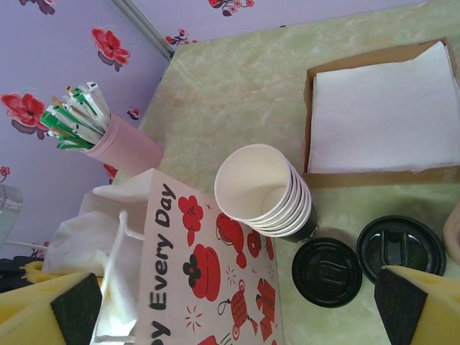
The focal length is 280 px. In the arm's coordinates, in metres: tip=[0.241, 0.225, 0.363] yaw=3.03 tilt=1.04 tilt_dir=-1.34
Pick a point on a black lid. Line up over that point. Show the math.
Black lid: at (326, 272)
Where the gripper would land: (371, 316)
Gap right in the image ≈ -0.041 m
Gap up in the image ≈ 0.055 m
Image right, in the arm's axes = (cos(yaw), sin(yaw)) = (cos(3.03), sin(3.03)) = (-0.994, 0.111)
Image up, in the arm's axes = (-sin(yaw), cos(yaw)) = (-0.111, -0.994)
Move = gap right * image right + gap up * image up = -0.041 * (-0.994, 0.111) + 0.055 * (-0.111, -0.994) = (0.035, -0.059) m
Target = tip + move = (0.241, 0.225) + (0.035, -0.059) = (0.276, 0.166) m
Distance to move = sqrt(0.035^2 + (-0.059)^2) = 0.069 m
Already lined up (within 0.02 m)? 0.069 >= 0.02, so no
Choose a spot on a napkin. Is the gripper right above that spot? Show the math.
Napkin: at (385, 116)
Where the gripper would land: (371, 316)
Gap right in the image ≈ 0.088 m
Gap up in the image ≈ 0.265 m
Image right, in the arm's axes = (cos(yaw), sin(yaw)) = (cos(3.03), sin(3.03)) = (-0.994, 0.111)
Image up, in the arm's axes = (-sin(yaw), cos(yaw)) = (-0.111, -0.994)
Move = gap right * image right + gap up * image up = 0.088 * (-0.994, 0.111) + 0.265 * (-0.111, -0.994) = (-0.117, -0.254) m
Target = tip + move = (0.241, 0.225) + (-0.117, -0.254) = (0.124, -0.029) m
Distance to move = sqrt((-0.117)^2 + (-0.254)^2) = 0.280 m
Lined up (within 0.02 m)? 0.280 >= 0.02, so no
